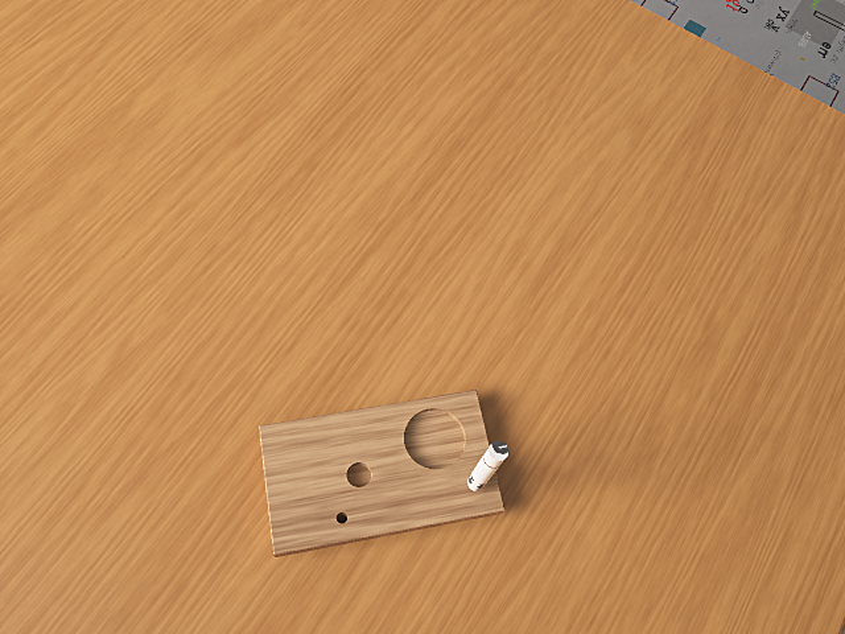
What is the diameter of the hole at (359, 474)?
About 11 millimeters

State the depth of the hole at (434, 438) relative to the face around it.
About 4 millimeters

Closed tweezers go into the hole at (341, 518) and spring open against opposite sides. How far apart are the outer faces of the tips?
About 5 millimeters

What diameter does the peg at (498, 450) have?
About 8 millimeters

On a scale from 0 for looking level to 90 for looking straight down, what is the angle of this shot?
About 66°

